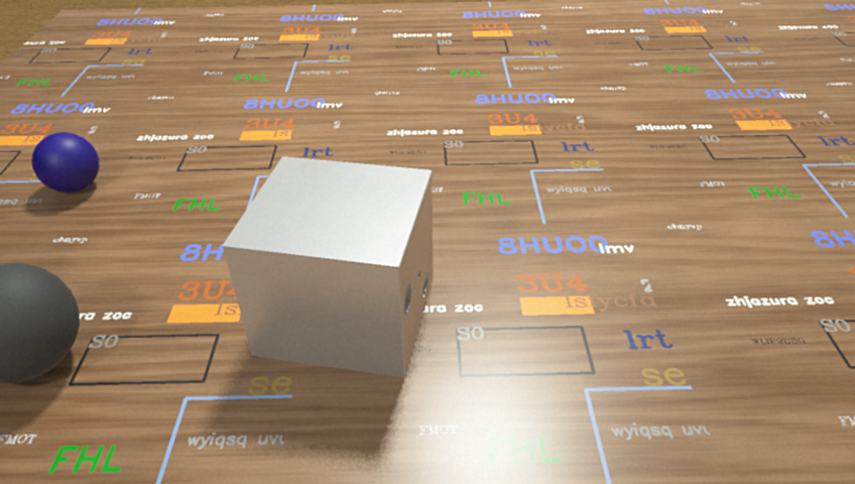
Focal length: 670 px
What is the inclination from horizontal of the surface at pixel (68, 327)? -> 88 deg
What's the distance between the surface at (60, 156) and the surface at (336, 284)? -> 0.25 metres
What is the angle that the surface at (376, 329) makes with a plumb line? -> 0 deg
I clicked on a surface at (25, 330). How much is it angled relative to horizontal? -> 64 deg
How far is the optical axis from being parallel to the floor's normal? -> 51 deg
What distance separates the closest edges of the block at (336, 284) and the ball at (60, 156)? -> 0.16 metres
